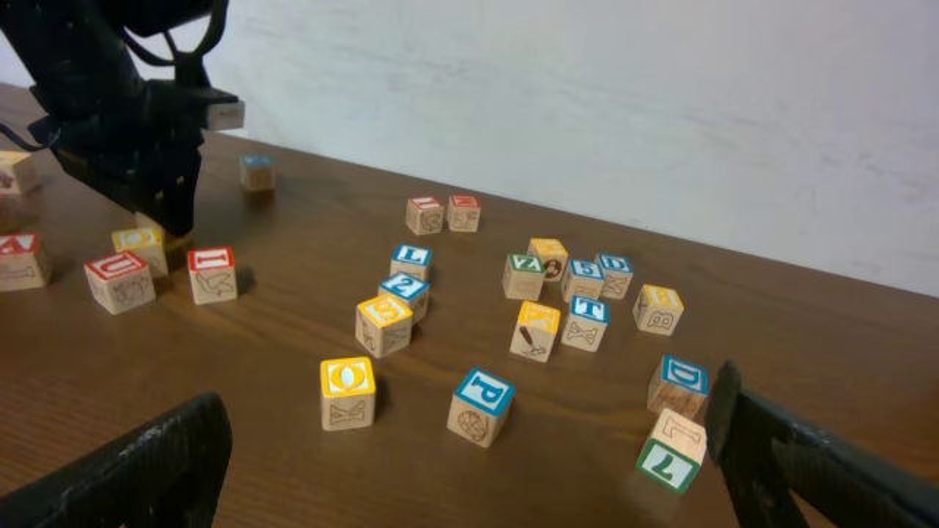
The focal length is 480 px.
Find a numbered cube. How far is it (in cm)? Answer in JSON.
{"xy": [480, 402], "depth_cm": 27.8}
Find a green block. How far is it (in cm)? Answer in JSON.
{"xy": [663, 462], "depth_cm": 28.4}
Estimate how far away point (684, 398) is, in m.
0.320
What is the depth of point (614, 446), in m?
0.307
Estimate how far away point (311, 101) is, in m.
0.614
